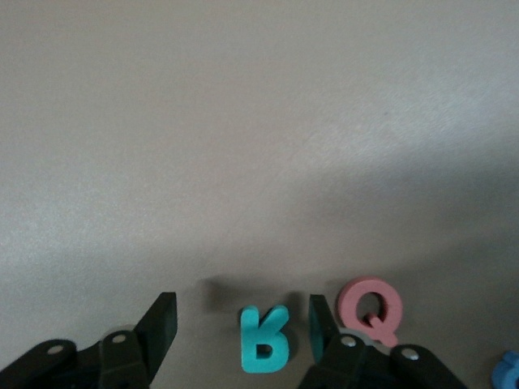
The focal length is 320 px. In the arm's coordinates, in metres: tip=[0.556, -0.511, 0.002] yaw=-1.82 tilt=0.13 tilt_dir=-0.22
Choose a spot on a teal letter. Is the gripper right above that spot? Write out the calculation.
Teal letter: at (263, 344)
Where the gripper would land: (242, 316)
Error right in the image ≈ 0.011 m
Error up in the image ≈ -0.018 m
Image right, in the arm's axes = (cos(yaw), sin(yaw)) = (cos(-1.82), sin(-1.82)) = (-0.247, -0.969)
Image up, in the arm's axes = (-sin(yaw), cos(yaw)) = (0.969, -0.247)
Move = error right × image right + error up × image up = 0.011 × (-0.247, -0.969) + (-0.018) × (0.969, -0.247) = (-0.020, -0.006) m
Target = tip + move = (0.556, -0.511) + (-0.020, -0.006) = (0.536, -0.517) m
Length of the move = √((-0.020)² + (-0.006)²) = 0.021 m
Lined up (within 0.02 m)? 0.021 ≥ 0.02, so no
